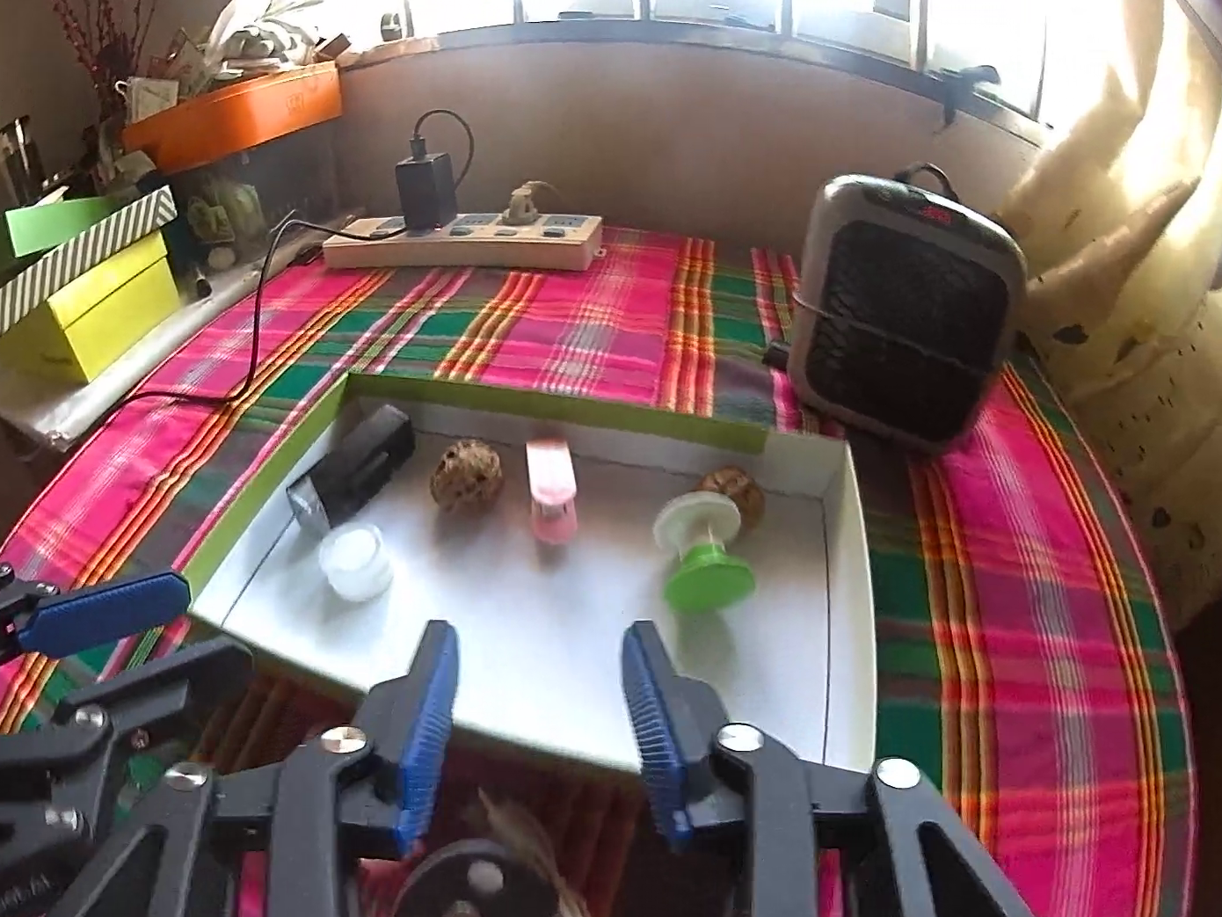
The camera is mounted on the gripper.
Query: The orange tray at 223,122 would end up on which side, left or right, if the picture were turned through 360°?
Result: left
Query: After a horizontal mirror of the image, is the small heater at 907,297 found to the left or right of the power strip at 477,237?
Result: left
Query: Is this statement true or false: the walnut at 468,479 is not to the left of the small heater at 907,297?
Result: false
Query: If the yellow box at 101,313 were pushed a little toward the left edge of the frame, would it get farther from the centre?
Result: yes
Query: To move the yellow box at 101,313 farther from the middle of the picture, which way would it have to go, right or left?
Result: left
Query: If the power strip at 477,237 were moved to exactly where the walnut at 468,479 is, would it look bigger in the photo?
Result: yes
